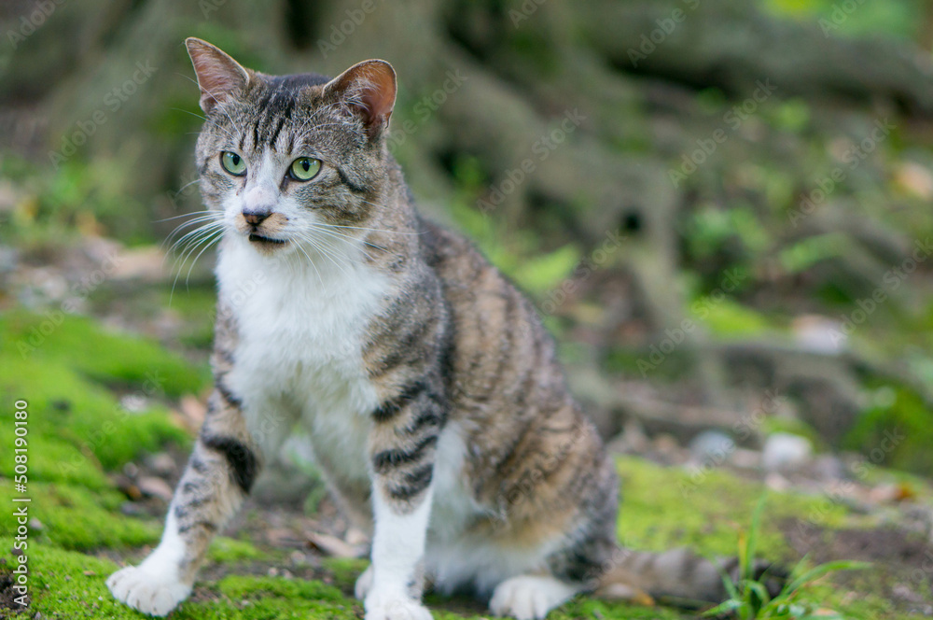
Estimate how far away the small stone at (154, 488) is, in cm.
346.1
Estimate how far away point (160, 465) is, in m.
3.654
